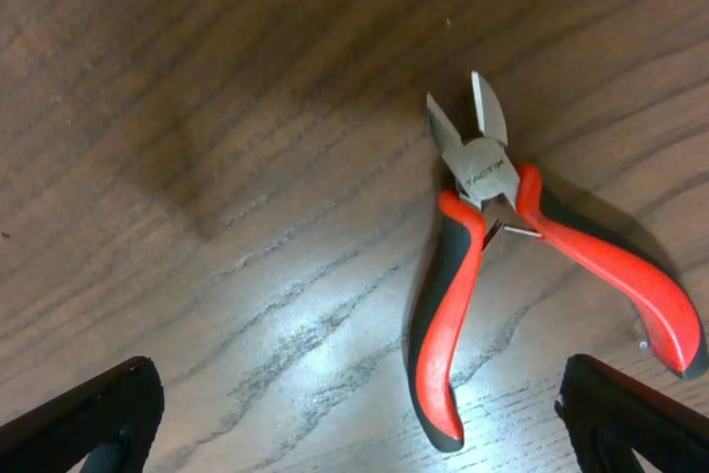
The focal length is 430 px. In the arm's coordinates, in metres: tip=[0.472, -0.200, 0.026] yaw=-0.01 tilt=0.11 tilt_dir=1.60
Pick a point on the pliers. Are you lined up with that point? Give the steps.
Pliers: at (495, 184)
Where the gripper would land: (353, 314)
Gap right in the picture ≈ 0.034 m
Gap up in the picture ≈ 0.042 m
Picture right, in the arm's axes = (cos(yaw), sin(yaw)) = (cos(-0.01), sin(-0.01)) = (1.000, -0.010)
Picture up, in the arm's axes = (-sin(yaw), cos(yaw)) = (0.010, 1.000)
Move = gap right × picture right + gap up × picture up = 0.034 × (1.000, -0.010) + 0.042 × (0.010, 1.000) = (0.034, 0.042) m
Goal = tip + move = (0.472, -0.200) + (0.034, 0.042) = (0.506, -0.158) m
Distance to move = √(0.034² + 0.042²) = 0.054 m
Lined up (within 0.02 m)? 0.054 ≥ 0.02, so no
